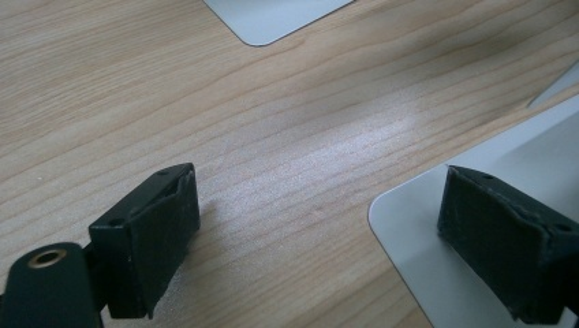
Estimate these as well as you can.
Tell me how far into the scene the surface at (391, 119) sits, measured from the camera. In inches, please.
Around 4.9 in.

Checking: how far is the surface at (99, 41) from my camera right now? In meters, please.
Somewhere near 0.142 m.

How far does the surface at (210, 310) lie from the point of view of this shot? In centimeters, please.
Around 9.0 cm.

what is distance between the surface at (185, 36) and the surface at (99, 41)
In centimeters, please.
About 4.1 cm apart.

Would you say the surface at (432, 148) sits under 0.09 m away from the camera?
No.

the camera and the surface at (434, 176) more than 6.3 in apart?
No.

